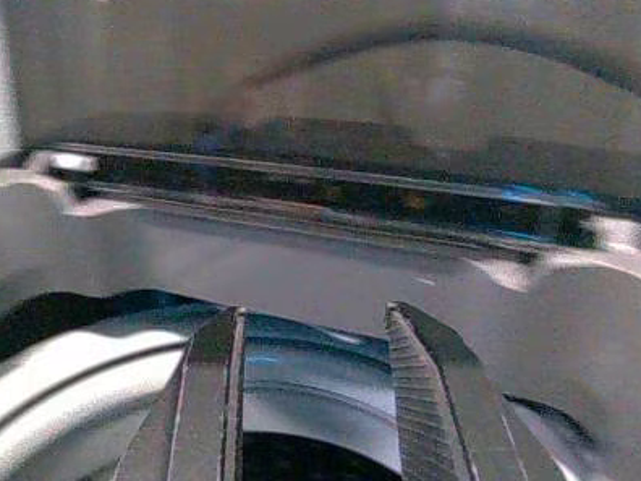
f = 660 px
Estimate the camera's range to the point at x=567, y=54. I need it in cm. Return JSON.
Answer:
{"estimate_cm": 33.0}
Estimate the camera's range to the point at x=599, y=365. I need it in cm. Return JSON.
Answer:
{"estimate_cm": 33.0}
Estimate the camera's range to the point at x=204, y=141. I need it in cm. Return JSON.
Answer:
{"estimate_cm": 43.2}
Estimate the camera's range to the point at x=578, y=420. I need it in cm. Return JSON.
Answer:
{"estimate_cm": 35.1}
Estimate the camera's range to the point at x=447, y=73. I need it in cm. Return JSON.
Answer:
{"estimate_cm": 35.8}
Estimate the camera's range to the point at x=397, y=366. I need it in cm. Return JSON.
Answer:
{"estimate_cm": 10.6}
